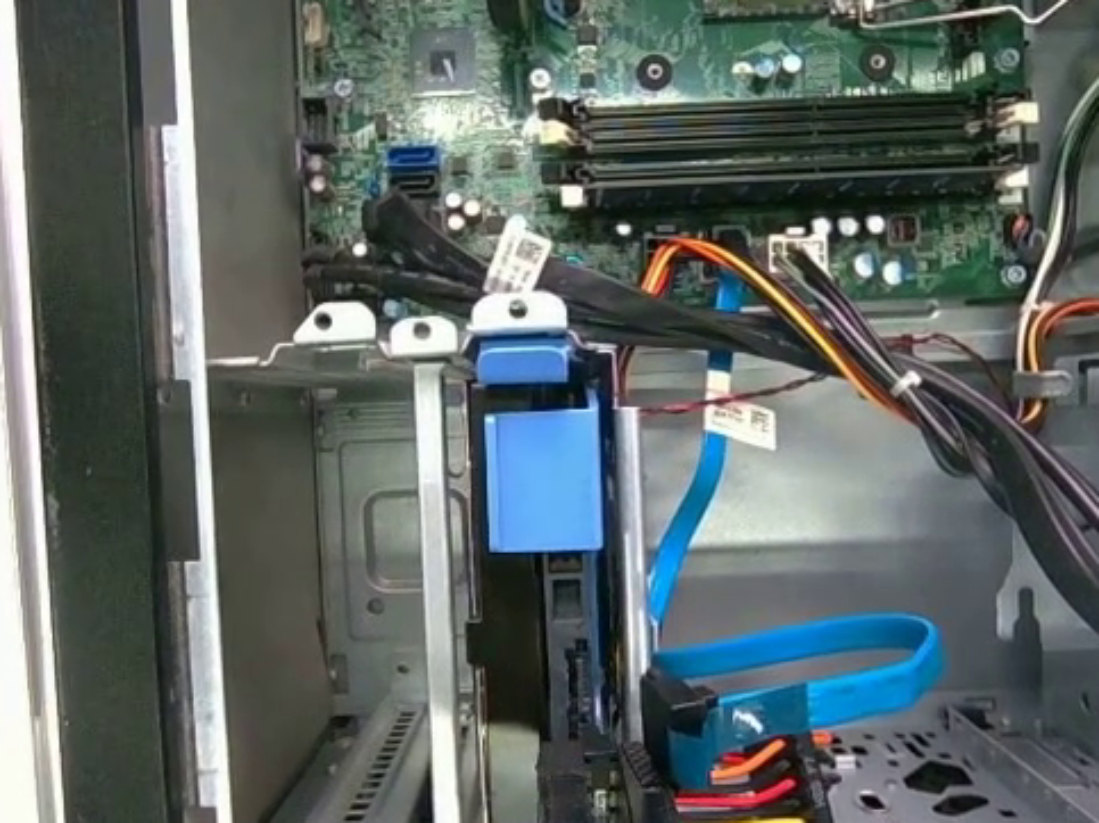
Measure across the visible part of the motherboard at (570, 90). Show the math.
Actual size ≈ 24.3 cm
Edges: (301, 90), (1022, 90)
Apparent size = 1022 − 301 = 721 px
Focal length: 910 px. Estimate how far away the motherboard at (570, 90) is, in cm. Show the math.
Depth = focal length × actual size ÷ apparent size = 910 × 24.3 ÷ 721 = 30.7 cm
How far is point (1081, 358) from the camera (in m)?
0.270
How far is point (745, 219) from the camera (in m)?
0.302
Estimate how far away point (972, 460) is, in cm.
24.5
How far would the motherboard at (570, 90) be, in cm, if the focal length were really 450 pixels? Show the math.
Depth = focal length × actual size ÷ apparent size = 450 × 24.3 ÷ 721 = 15.2 cm
